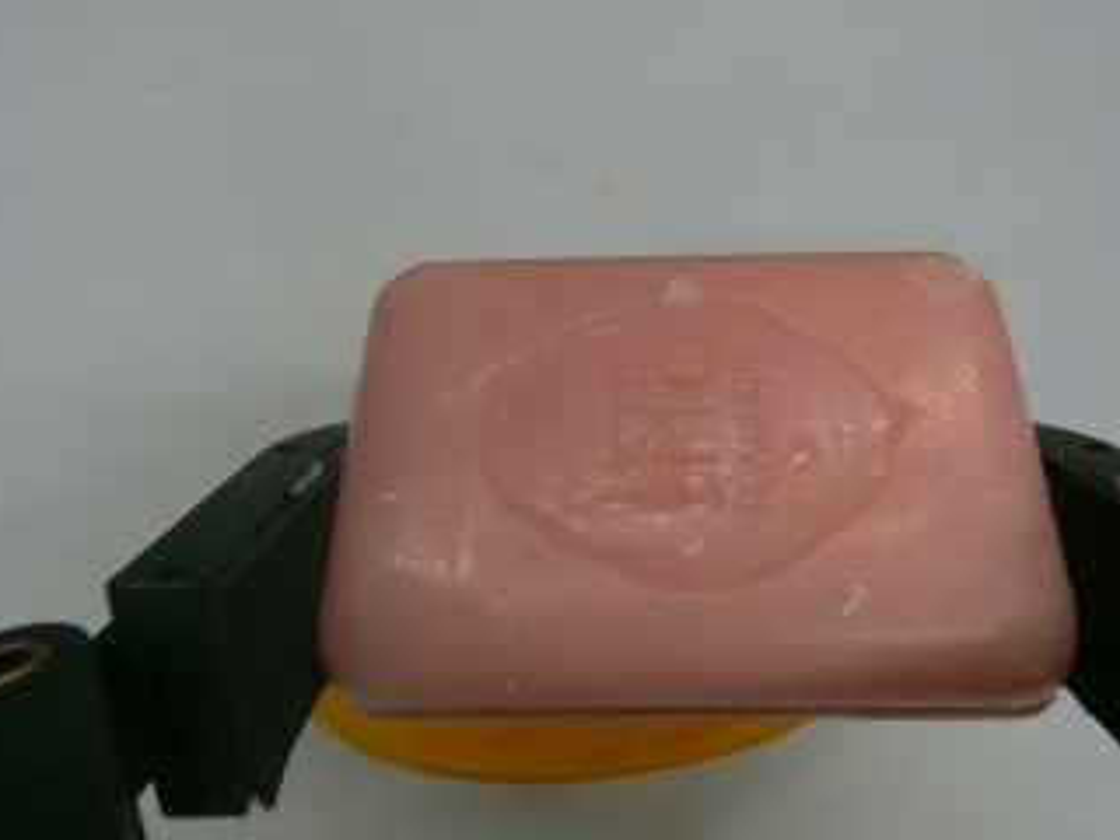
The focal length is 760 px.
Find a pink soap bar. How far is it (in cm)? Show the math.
Location: (694, 512)
Edges: (344, 486), (1044, 486)
Size in pixels = 1044 - 344 = 700 px
Physical size ≈ 7.0 cm
Depth = focal length · physical size / size in pixels = 760 · 7.0 / 700 = 7.6 cm
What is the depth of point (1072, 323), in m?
0.23
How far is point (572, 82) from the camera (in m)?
0.24
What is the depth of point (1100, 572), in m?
0.07
